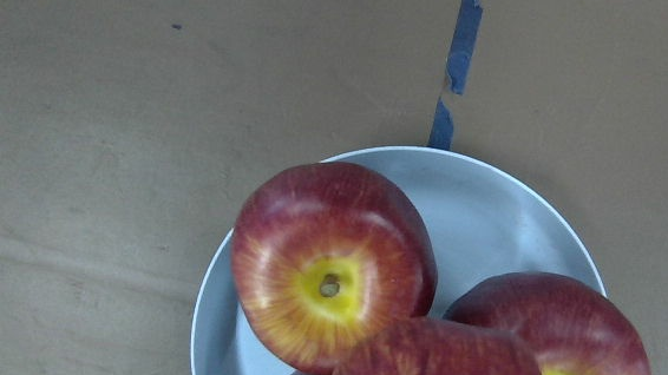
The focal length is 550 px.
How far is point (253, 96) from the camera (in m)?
0.25
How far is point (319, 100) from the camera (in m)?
0.25
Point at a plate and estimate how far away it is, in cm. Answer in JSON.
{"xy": [491, 227], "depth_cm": 24.5}
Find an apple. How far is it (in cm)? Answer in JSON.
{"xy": [334, 261], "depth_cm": 18.4}
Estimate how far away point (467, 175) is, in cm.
22.9
